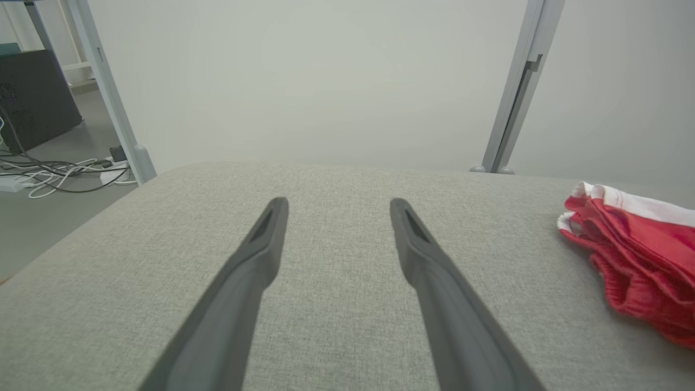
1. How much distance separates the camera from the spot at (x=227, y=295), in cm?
6.3 cm.
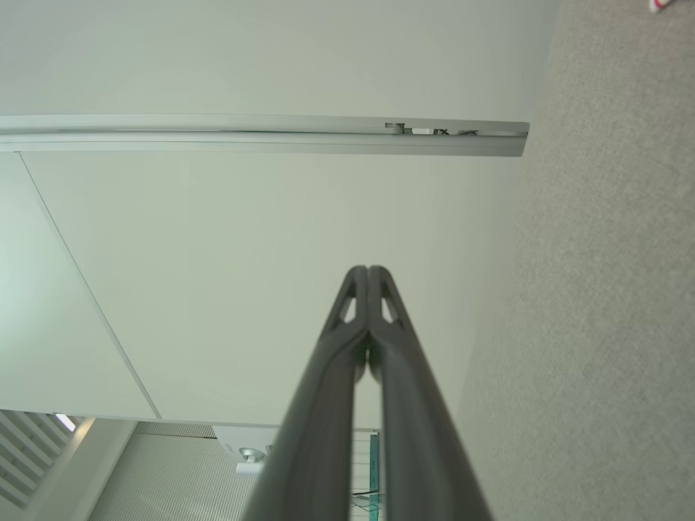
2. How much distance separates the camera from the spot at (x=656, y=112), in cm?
16.7 cm.
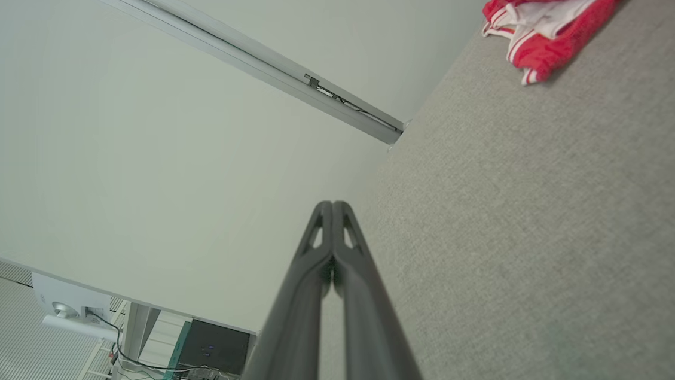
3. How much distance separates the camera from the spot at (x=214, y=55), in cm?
61.7 cm.
